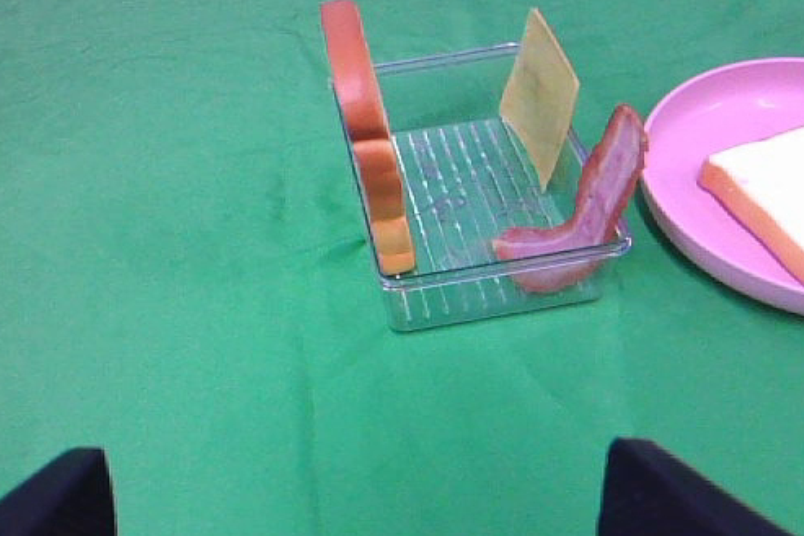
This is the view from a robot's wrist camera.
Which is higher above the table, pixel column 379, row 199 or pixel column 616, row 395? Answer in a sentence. Pixel column 379, row 199 is higher.
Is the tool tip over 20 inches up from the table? Nope
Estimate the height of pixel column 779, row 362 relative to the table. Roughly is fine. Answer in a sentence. Its height is 0 inches.
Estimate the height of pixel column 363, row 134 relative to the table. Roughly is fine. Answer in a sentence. Its height is 4 inches.
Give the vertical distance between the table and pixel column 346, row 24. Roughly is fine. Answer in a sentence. Its height is 5 inches.
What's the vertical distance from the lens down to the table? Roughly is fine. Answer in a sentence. It's 14 inches up.
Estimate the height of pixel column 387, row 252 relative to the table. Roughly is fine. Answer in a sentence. Its height is 1 inch.
